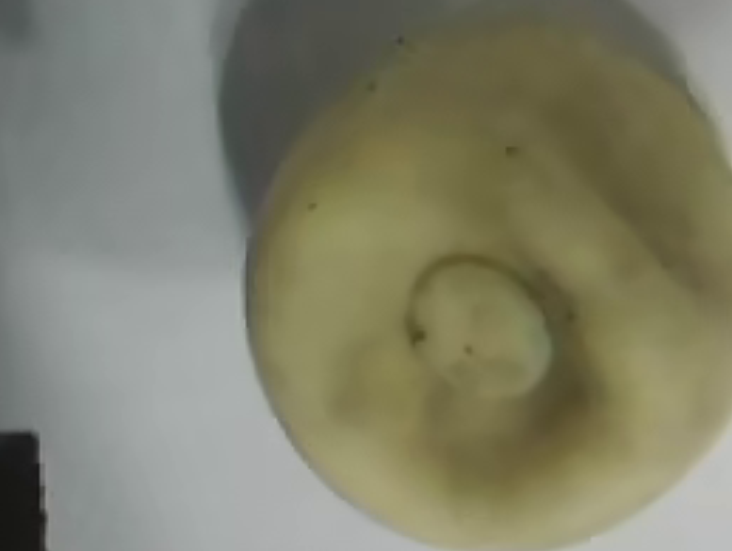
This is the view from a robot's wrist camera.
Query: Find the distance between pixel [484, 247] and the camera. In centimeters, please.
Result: 15.7 centimeters
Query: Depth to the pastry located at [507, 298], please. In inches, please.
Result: 6.2 inches
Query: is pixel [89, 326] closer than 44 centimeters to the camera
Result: yes
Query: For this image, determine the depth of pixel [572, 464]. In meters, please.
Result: 0.166 meters
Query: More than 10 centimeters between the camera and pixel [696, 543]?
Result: yes
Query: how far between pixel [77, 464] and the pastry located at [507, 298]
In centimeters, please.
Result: 7.9 centimeters
